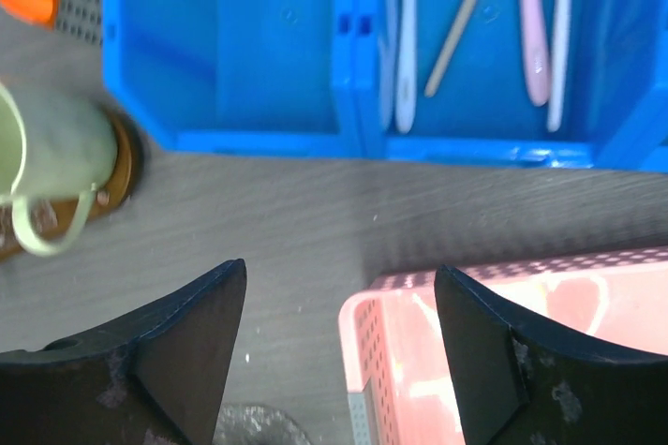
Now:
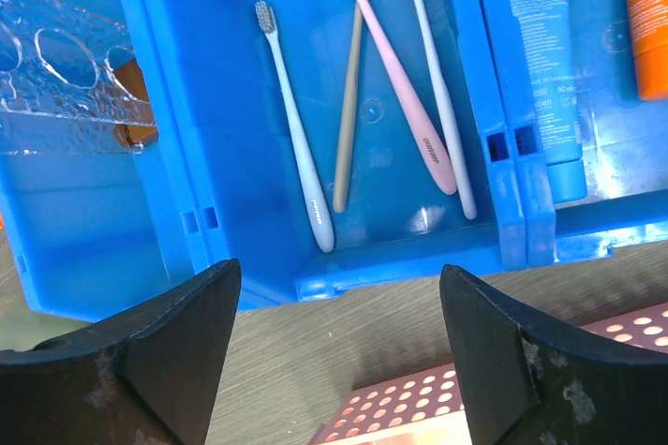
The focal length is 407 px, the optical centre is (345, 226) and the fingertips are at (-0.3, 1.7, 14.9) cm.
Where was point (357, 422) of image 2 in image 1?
[404, 287]
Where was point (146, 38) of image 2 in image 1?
out of view
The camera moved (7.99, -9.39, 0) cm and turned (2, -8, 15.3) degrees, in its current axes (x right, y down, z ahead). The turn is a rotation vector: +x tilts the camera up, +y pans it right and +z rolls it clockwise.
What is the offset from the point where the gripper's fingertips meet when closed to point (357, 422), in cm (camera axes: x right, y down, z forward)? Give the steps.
Same point in image 1: (404, 287)
Lens distortion: small
Without the rotation = (404, 287) rotated by (-2, 8, -15.3) degrees = (480, 278)
Disparity in y = 278 − 422 = -144 px
Pixels from centre = 278 − 226 = 52 px
Depth = (focal length × move down − pixels from centre × move ahead) / disparity = (407 × (-9.39) − 52 × 0) / (-144) = (-3821.73 − 0) / (-144) = -3821.73 / (-144) = 26.5 cm
Right of the camera = (x − centre x) × depth / focal length = (357 − 345) × 26.5 / 407 = 0.8 cm
Down from the camera = (y − centre y) × depth / focal length = (422 − 226) × 26.5 / 407 = 12.8 cm
Offset = (right, down, depth) − fingertips = (0.8, 12.8, 26.5) − (-0.3, 1.7, 14.9) = (1.1, 11.1, 11.6) cm
If I closed now, would that point be between the fingertips? no
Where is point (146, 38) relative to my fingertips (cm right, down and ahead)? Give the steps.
Same point in image 1: out of view, so can't triangulate
Depth by eye ≈ 20.3 cm
Right of the camera = (x − centre x) × depth / focal length = (146 − 345) × 20.3 / 407 = -9.9 cm
Down from the camera = (y − centre y) × depth / focal length = (38 − 226) × 20.3 / 407 = -9.4 cm
Offset = (right, down, depth) − fingertips = (-9.9, -9.4, 20.3) − (-0.3, 1.7, 14.9) = (-9.6, -11.1, 5.4) cm
If I closed now, would that point be between the fingertips? no
